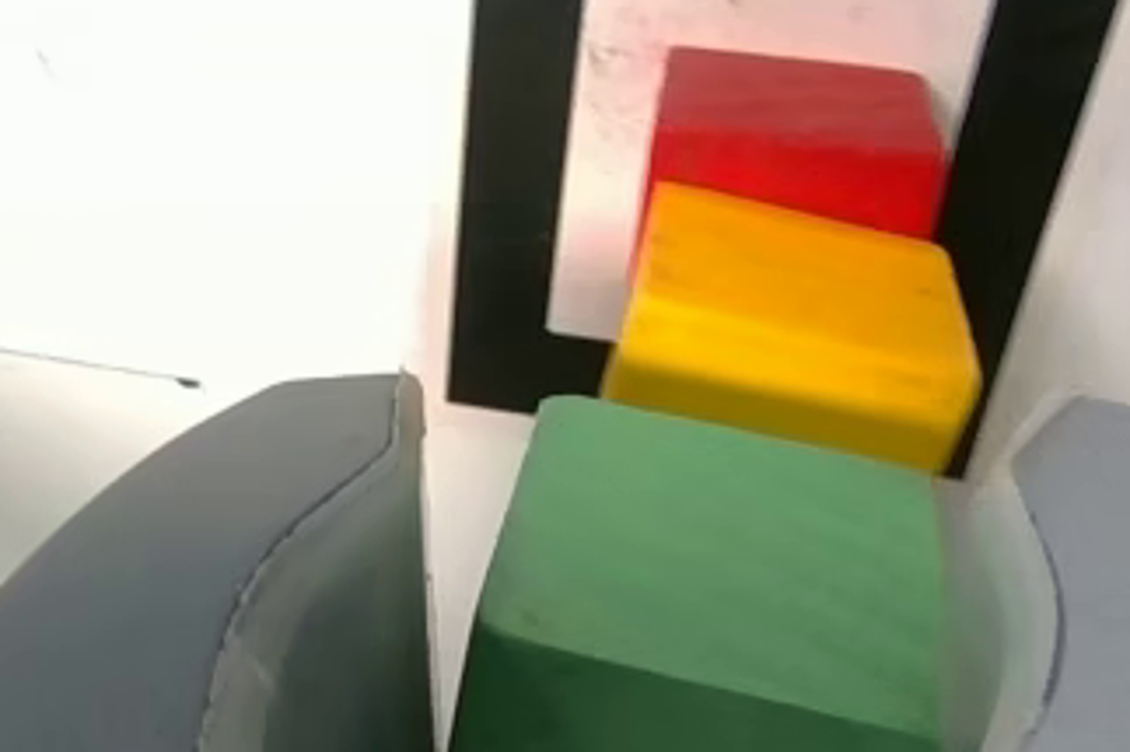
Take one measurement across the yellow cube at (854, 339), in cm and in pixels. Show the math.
Real size ≈ 4.0 cm
Edge pixels: (636, 290), (977, 368)
Apparent size = √((977 - 636)² + (368 - 290)²) = 350 px
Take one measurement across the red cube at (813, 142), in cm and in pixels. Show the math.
Real size ≈ 3.9 cm
Edge pixels: (657, 123), (945, 158)
Apparent size = √((945 - 657)² + (158 - 123)²) = 290 px
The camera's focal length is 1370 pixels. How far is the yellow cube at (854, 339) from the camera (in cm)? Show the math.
Depth = focal length · real size / apparent size = 1370 · 4.0 / 350 = 15.7 cm
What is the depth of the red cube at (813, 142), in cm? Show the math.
Depth = focal length · real size / apparent size = 1370 · 3.9 / 290 = 18.4 cm
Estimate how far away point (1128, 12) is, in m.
0.20
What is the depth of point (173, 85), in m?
0.24
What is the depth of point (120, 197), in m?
0.26
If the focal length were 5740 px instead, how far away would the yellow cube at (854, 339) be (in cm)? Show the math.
Depth = focal length · real size / apparent size = 5740 · 4.0 / 350 = 65.6 cm
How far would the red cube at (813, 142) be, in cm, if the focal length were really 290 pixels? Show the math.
Depth = focal length · real size / apparent size = 290 · 3.9 / 290 = 3.9 cm
